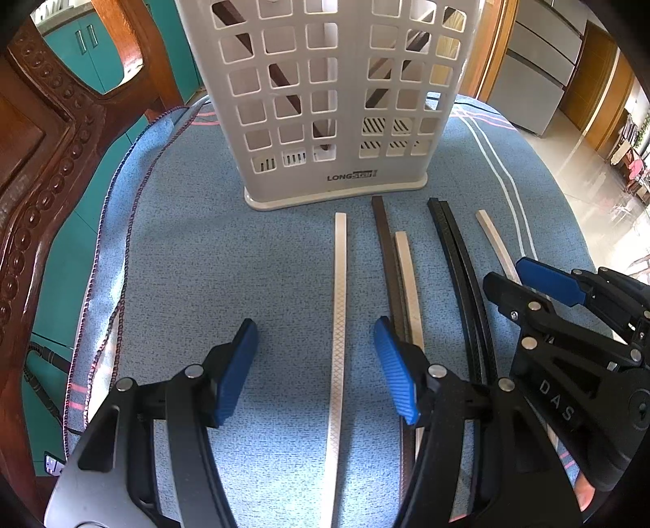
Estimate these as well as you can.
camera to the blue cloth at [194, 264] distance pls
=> 14 centimeters.
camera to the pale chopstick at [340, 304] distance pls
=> 13 centimeters.
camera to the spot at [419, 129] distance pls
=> 13 centimeters.
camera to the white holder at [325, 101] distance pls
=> 10 centimeters.
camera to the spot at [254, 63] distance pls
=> 8 centimeters.
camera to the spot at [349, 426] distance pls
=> 10 centimeters.
